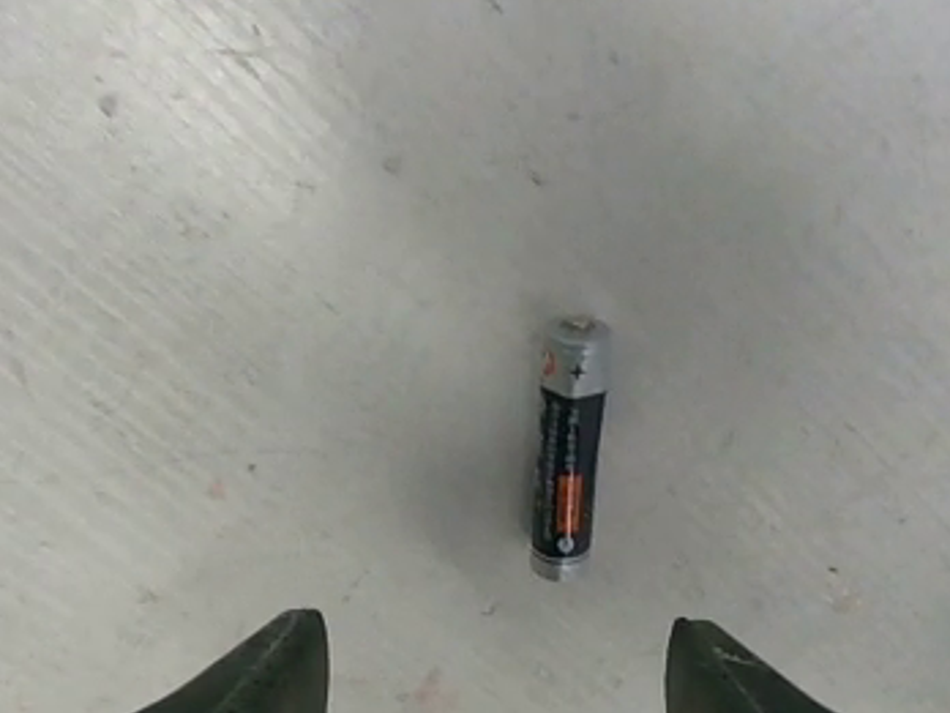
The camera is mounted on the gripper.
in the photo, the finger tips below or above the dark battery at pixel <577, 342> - below
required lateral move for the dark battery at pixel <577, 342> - right
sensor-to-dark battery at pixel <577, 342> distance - 0.159 m
